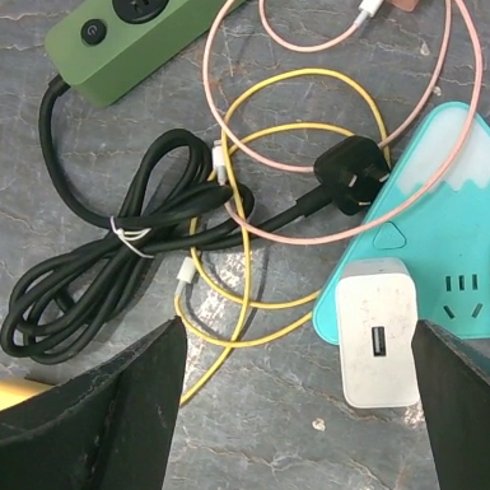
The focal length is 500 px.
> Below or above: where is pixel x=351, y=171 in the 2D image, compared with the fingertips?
Above
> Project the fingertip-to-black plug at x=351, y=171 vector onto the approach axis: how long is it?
13 cm
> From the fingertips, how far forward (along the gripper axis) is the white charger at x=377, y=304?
3 cm
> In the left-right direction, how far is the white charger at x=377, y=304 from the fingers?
Right by 3 cm
